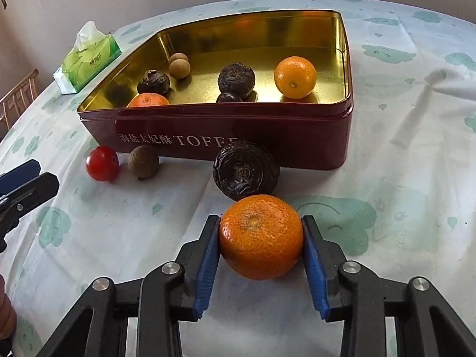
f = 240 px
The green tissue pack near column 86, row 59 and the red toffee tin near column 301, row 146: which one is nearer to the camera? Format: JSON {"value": "red toffee tin"}
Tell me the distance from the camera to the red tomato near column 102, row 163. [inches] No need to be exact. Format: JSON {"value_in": 7}
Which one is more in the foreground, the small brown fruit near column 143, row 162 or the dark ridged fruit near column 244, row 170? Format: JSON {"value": "dark ridged fruit"}
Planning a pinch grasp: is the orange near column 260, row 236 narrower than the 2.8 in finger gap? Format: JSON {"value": true}
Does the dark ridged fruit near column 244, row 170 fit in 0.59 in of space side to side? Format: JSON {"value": false}
